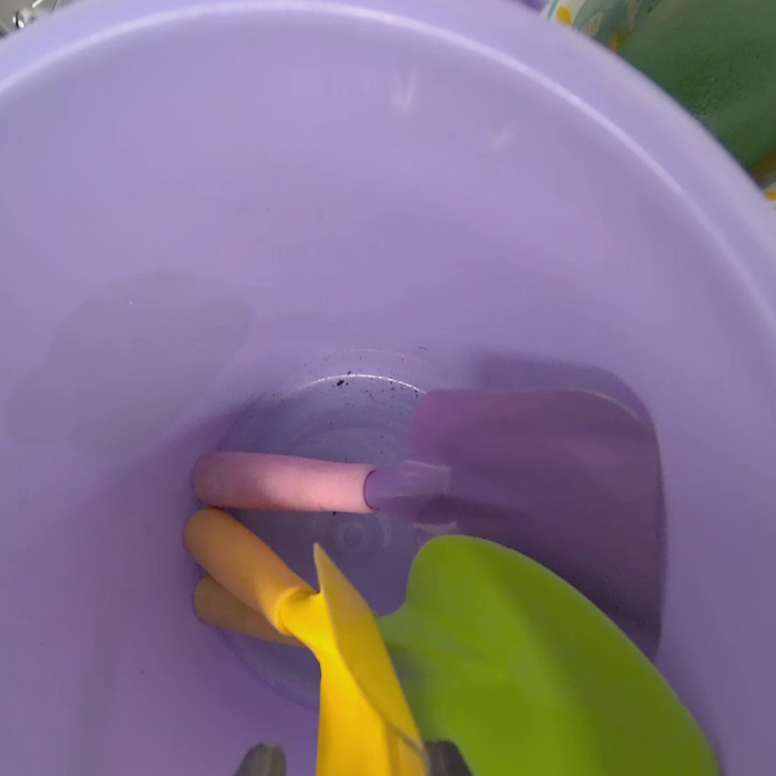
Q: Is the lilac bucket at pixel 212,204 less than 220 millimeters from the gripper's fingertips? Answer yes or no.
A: yes
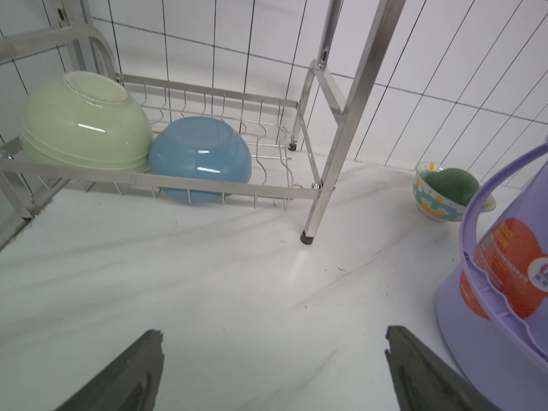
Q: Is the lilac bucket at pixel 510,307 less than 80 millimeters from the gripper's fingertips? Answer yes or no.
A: no
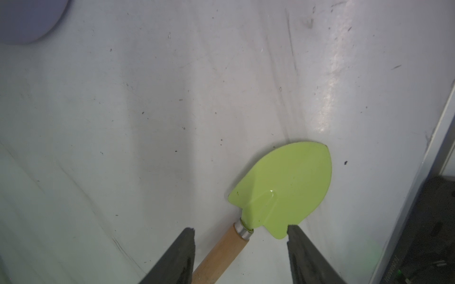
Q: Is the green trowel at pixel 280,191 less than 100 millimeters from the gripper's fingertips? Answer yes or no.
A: yes
